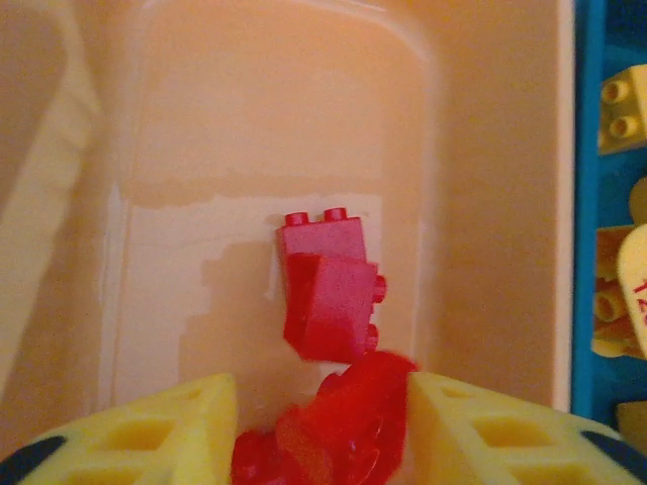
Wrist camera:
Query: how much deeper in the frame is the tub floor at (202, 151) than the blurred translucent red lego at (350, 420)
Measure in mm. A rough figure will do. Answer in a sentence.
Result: Measured from the camera, the tub floor at (202, 151) sits behind the blurred translucent red lego at (350, 420) by 62 mm.
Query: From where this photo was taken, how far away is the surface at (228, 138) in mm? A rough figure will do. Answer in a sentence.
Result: The photo places the surface at (228, 138) at a depth of 161 mm.
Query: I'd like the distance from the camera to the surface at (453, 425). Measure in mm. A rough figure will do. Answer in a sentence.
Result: From where the picture was taken, the surface at (453, 425) is about 66 mm away.
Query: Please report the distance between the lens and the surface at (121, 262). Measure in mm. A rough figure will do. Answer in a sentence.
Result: The surface at (121, 262) is at a depth of 148 mm.
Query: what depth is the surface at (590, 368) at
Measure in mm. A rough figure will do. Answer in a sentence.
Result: The range from the camera to the surface at (590, 368) is 116 mm.
